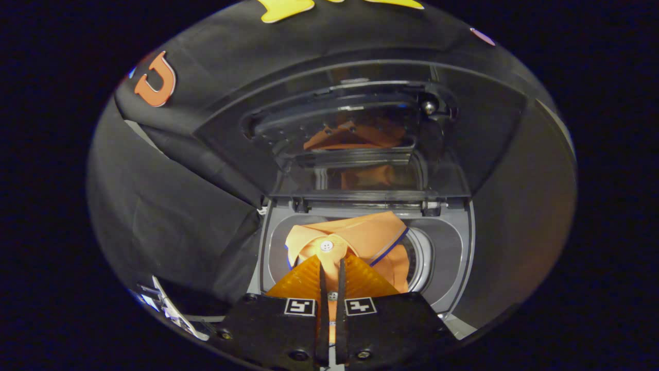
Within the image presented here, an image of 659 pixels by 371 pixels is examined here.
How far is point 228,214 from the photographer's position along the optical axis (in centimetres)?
90.9

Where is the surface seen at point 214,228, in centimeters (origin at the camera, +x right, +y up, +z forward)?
(-75.4, -29.4, 81.1)

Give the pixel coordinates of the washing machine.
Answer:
(452, 257)

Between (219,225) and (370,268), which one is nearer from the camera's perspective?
(370,268)

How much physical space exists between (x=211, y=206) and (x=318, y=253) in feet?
3.200

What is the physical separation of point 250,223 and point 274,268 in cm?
103.0

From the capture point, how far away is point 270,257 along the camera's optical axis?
0.241m

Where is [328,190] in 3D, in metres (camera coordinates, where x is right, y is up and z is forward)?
(-0.008, -0.005, 0.221)

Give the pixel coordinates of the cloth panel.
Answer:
[520,221]

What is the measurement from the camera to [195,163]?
64.8 cm

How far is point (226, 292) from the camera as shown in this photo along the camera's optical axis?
698 millimetres

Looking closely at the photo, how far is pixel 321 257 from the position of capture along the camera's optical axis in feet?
0.406

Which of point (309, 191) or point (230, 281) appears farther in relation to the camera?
point (230, 281)

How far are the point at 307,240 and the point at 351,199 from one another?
10.5cm

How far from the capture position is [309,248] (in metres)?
0.144

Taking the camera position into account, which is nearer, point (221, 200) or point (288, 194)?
point (288, 194)

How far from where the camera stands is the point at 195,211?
0.672 metres

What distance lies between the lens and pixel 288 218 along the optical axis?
26.4 centimetres

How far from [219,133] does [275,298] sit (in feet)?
0.633
